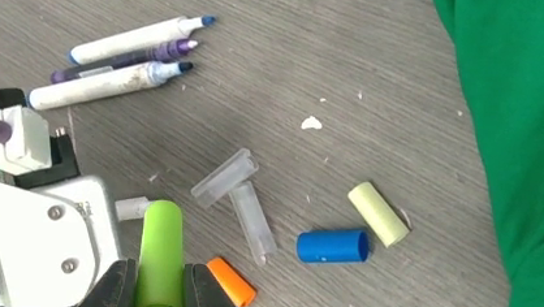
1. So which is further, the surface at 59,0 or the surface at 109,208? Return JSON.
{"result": "surface at 59,0"}
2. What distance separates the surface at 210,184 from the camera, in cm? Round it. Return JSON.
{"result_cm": 31}
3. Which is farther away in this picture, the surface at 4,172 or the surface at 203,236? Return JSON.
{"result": "surface at 203,236"}
